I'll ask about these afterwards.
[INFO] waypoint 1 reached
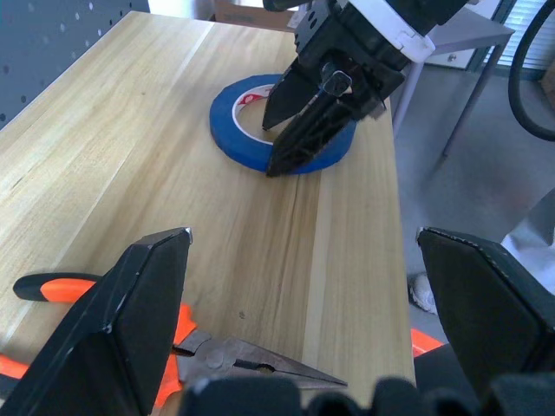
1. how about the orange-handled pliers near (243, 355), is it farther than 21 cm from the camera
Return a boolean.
False
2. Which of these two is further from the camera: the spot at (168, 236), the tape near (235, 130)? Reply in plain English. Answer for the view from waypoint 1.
Between the spot at (168, 236) and the tape near (235, 130), the more distant from the lens is the tape near (235, 130).
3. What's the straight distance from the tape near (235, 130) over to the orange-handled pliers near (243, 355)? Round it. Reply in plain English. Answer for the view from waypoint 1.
Between the tape near (235, 130) and the orange-handled pliers near (243, 355), the distance is 16 cm.
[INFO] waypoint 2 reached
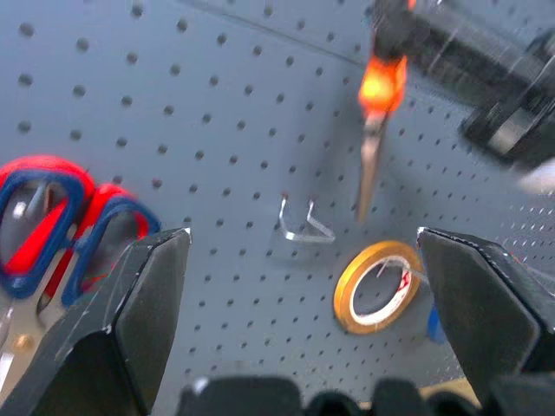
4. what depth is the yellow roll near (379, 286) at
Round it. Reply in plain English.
Along the camera's viewing axis, the yellow roll near (379, 286) is 35 cm out.
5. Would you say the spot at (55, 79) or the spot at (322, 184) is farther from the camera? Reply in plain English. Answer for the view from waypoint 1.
Between the spot at (55, 79) and the spot at (322, 184), the one lying at greater depth is the spot at (55, 79).
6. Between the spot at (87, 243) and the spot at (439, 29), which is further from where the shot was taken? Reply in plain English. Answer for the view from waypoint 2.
Between the spot at (439, 29) and the spot at (87, 243), the more distant from the lens is the spot at (87, 243).
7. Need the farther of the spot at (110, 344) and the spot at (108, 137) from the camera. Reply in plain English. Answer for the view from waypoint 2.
Of the spot at (110, 344) and the spot at (108, 137), the camera is farther from the spot at (108, 137).
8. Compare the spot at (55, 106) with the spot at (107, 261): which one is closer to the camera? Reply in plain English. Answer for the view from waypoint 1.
Comparing the spot at (55, 106) with the spot at (107, 261), the nearer to the camera is the spot at (107, 261).
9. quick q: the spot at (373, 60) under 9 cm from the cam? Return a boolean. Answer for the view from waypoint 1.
False
